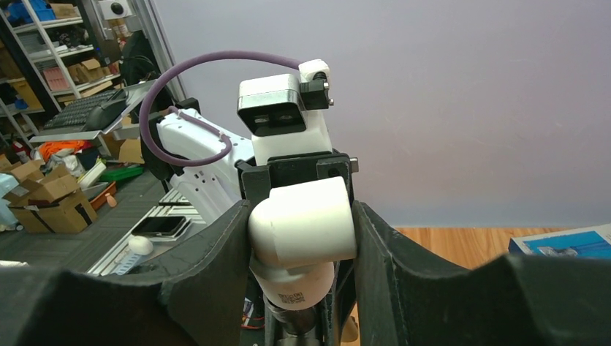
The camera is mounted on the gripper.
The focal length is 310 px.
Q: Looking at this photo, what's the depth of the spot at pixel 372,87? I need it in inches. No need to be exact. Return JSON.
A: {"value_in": 26}
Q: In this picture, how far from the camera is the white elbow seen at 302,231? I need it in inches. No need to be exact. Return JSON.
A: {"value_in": 5}
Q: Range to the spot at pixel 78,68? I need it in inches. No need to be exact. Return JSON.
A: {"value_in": 135}
